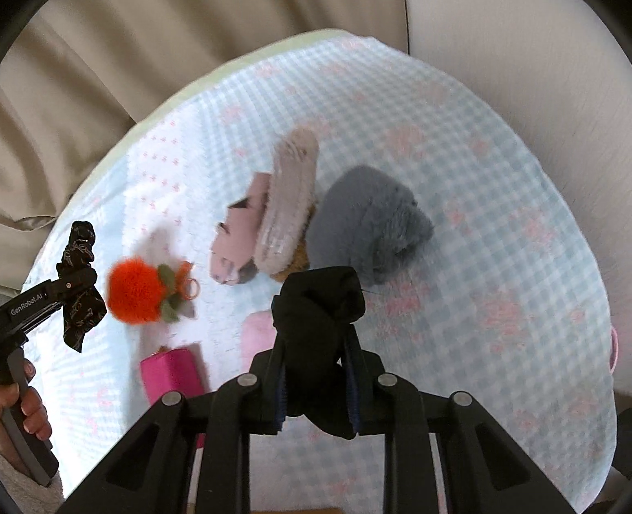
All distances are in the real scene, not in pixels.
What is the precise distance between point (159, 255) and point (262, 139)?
0.206 meters

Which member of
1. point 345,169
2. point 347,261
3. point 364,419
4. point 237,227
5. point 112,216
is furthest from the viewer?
point 112,216

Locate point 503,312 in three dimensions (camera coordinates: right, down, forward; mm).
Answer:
(168, 48, 173)

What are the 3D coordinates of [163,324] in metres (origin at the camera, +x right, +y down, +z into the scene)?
(-0.183, 0.079, 0.251)

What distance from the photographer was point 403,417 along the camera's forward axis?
2.20 inches

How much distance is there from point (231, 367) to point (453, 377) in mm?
206

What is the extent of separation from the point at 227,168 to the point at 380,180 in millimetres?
216

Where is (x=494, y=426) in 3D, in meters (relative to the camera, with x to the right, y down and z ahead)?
(0.052, 0.048, 0.045)

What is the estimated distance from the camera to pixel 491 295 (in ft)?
0.594

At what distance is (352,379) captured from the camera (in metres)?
0.077

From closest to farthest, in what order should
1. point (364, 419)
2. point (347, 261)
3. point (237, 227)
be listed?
point (364, 419) < point (347, 261) < point (237, 227)

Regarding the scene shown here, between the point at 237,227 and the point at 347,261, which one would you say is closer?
the point at 347,261

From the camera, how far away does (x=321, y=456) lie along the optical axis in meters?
0.170

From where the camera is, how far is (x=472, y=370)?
0.545 feet

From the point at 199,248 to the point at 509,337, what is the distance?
0.336 metres

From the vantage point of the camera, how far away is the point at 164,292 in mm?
226

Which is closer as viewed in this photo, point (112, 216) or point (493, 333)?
point (493, 333)

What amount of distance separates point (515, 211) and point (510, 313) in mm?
106

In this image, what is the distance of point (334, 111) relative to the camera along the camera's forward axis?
292 millimetres

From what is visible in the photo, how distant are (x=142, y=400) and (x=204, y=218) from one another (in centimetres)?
25.5

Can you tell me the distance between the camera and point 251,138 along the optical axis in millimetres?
311

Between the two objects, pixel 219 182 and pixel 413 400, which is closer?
pixel 413 400

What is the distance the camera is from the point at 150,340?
249 mm
